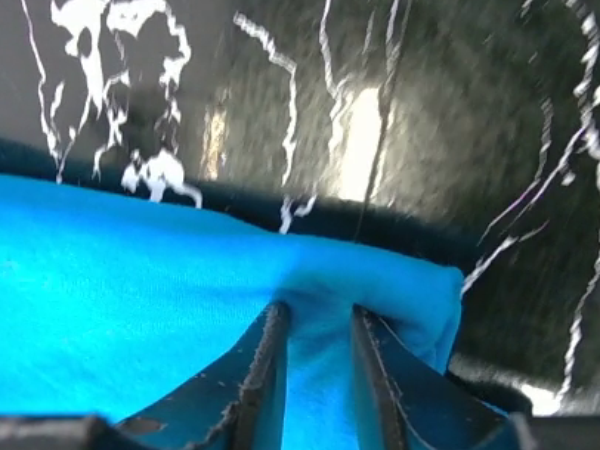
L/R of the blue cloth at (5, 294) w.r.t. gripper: Left.
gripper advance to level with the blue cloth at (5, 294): 3 centimeters.
